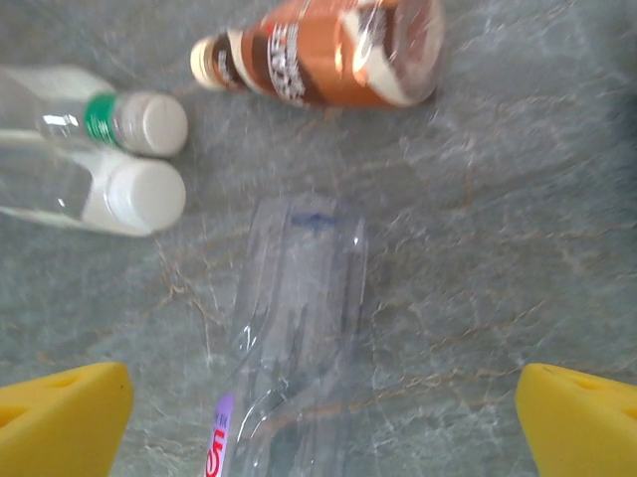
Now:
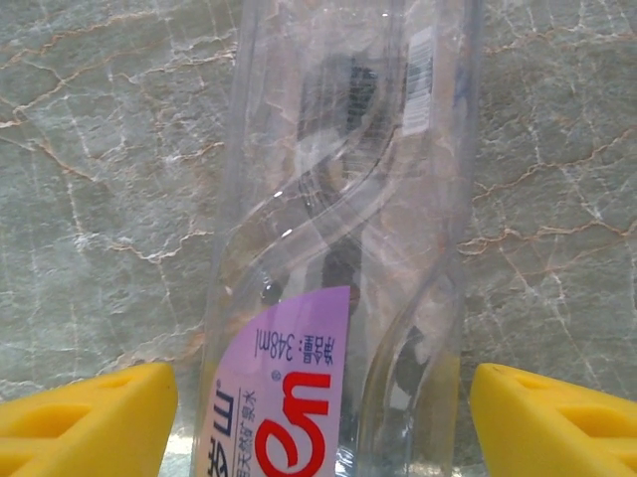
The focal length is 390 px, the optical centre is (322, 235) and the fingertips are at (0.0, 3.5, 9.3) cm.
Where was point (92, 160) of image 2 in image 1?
[218, 311]
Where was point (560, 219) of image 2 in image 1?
[492, 364]
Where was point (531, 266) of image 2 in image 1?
[472, 398]
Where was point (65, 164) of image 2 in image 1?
[205, 313]
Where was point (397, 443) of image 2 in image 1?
out of view
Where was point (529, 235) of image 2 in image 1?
[471, 374]
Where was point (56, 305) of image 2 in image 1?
[193, 396]
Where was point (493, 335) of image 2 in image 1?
[445, 446]
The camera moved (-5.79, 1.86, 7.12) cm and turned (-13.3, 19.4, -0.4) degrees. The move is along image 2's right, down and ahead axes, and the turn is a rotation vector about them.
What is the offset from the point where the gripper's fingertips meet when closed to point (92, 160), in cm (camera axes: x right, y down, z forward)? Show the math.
Match in image 1: (218, 311)
Lens distortion: small
Corrected for the turn = (218, 311) rotated by (13.3, -19.4, 0.4) degrees = (59, 222)
Shift in y = 222 - 160 = 62 px
Pixels from centre = 222 - 235 = -13 px
Depth = (focal length · move down - pixels from centre · move ahead) / shift = (390 · 1.86 - (-13) · 7.12) / 62 = (725.4 - (-92.56)) / 62 = 817.96 / 62 = 13.2 cm
Right of the camera = (x - centre x) · depth / focal length = (92 - 322) · 13.2 / 390 = -7.8 cm
Down from the camera = (y - centre y) · depth / focal length = (160 - 235) · 13.2 / 390 = -2.5 cm
Offset = (right, down, depth) - fingertips = (-7.8, -2.5, 13.2) - (0.0, 3.5, 9.3) = (-7.8, -6.0, 3.9) cm
Is that point where the fingertips would close? no
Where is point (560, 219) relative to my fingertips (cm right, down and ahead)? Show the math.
Match in image 1: (492, 364)
Lens distortion: small
Corrected for the turn = (492, 364) rotated by (13.3, -19.4, 0.4) degrees = (345, 263)
Shift in x = 345 - 560 = -215 px
Pixels from centre = 345 - 322 = 23 px
Depth = (focal length · move right - pixels from centre · move ahead) / shift = (390 · (-5.79) - 23 · 7.12) / (-215) = (-2258.1 - 163.76) / (-215) = -2421.86 / (-215) = 11.3 cm
Right of the camera = (x - centre x) · depth / focal length = (560 - 322) · 11.3 / 390 = 6.9 cm
Down from the camera = (y - centre y) · depth / focal length = (219 - 235) · 11.3 / 390 = -0.5 cm
Offset = (right, down, depth) - fingertips = (6.9, -0.5, 11.3) - (0.0, 3.5, 9.3) = (6.9, -4.0, 2.0) cm
Is that point where the fingertips would close? no
